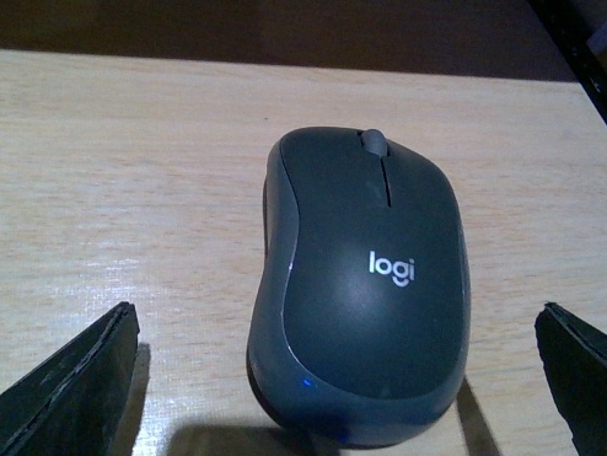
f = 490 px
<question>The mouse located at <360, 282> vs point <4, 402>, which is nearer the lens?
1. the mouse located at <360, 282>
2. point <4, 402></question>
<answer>2. point <4, 402></answer>
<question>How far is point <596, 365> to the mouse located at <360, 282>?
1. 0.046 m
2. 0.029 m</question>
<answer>1. 0.046 m</answer>
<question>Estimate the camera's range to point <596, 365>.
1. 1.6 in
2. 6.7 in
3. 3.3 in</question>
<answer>3. 3.3 in</answer>
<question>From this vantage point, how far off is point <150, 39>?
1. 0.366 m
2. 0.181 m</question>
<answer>2. 0.181 m</answer>
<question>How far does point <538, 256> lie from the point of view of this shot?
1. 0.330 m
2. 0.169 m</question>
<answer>2. 0.169 m</answer>
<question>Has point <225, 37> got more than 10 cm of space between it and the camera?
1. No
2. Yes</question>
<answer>2. Yes</answer>
